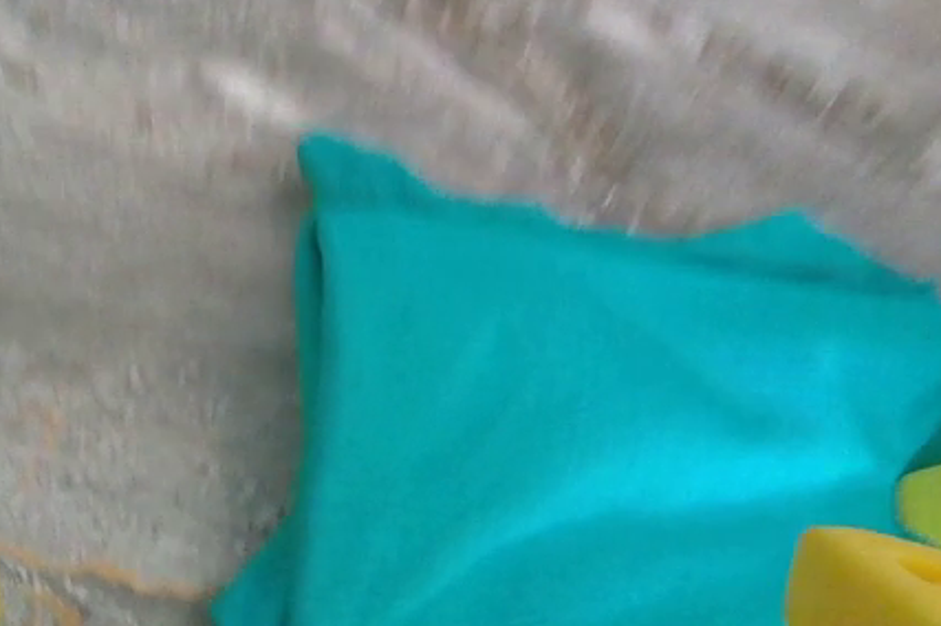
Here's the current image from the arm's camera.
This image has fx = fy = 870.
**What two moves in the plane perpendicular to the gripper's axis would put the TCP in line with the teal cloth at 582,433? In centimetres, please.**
right 5.0, then down 6.6

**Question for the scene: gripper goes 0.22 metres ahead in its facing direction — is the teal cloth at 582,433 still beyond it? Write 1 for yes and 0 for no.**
0

